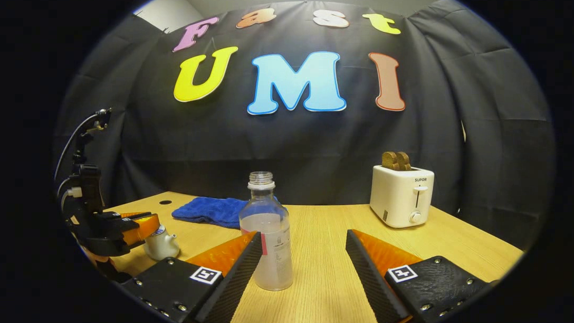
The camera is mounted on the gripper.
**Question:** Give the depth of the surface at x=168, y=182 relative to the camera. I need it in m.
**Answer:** Measured from the camera, the surface at x=168, y=182 is 0.684 meters away.

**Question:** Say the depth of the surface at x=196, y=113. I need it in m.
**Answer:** The distance from the camera to the surface at x=196, y=113 is 0.626 meters.

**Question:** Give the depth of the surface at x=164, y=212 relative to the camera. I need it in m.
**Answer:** The surface at x=164, y=212 is at a depth of 0.443 meters.

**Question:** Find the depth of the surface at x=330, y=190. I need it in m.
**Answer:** Looking through the camera, the surface at x=330, y=190 is about 0.562 meters away.

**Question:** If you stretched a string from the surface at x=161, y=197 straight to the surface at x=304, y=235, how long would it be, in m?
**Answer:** The distance of the surface at x=161, y=197 from the surface at x=304, y=235 is about 0.666 meters.

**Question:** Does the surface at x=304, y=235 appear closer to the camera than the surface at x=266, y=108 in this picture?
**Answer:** Yes

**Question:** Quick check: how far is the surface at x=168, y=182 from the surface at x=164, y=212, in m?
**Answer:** In the real scene, the surface at x=168, y=182 and the surface at x=164, y=212 are separated by 0.303 meters, point to point.

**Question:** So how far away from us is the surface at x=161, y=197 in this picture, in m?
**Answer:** From the viewpoint of this photo, the surface at x=161, y=197 is 0.599 meters away.

